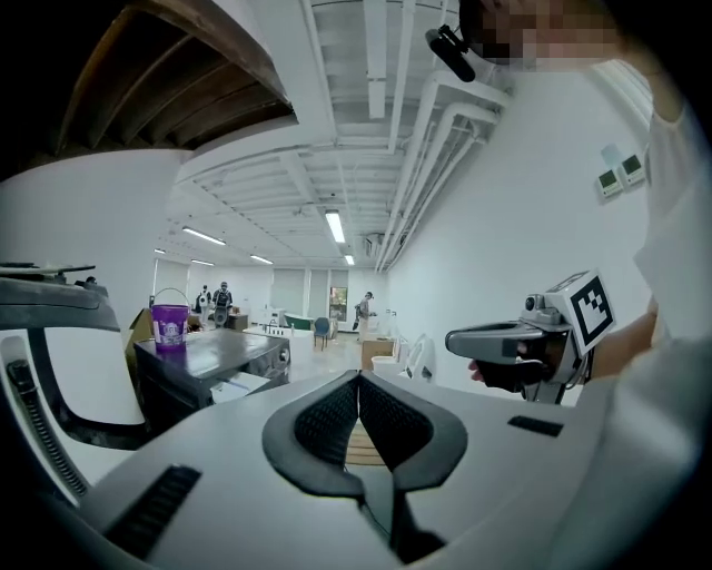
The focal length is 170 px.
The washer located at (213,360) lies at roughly 0.46 m from the camera.
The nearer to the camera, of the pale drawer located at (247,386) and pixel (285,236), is the pale drawer located at (247,386).
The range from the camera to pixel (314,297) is 4.55 m.
